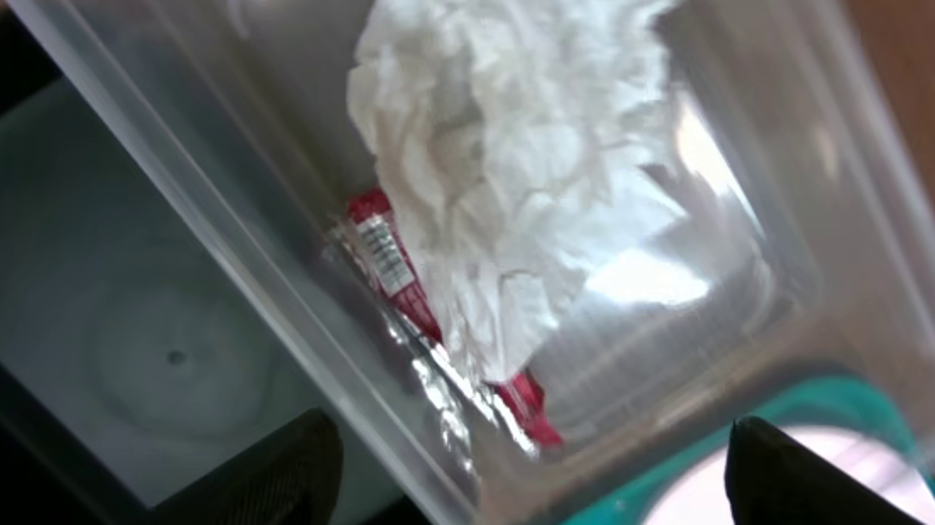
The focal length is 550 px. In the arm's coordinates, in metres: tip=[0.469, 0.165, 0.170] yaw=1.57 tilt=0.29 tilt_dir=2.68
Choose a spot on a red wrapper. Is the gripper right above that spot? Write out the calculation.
Red wrapper: at (390, 266)
Where the gripper would land: (492, 265)
Error right in the picture ≈ -0.042 m
Error up in the picture ≈ -0.004 m
Picture right, in the arm's axes = (cos(yaw), sin(yaw)) = (cos(1.57), sin(1.57)) = (0.001, 1.000)
Picture up, in the arm's axes = (-sin(yaw), cos(yaw)) = (-1.000, 0.001)
Move = error right × picture right + error up × picture up = -0.042 × (0.001, 1.000) + (-0.004) × (-1.000, 0.001) = (0.004, -0.042) m
Goal = tip + move = (0.469, 0.165) + (0.004, -0.042) = (0.473, 0.123) m
Distance to move = √(0.004² + (-0.042)²) = 0.042 m
Lined up (within 0.02 m)? 0.042 ≥ 0.02, so no
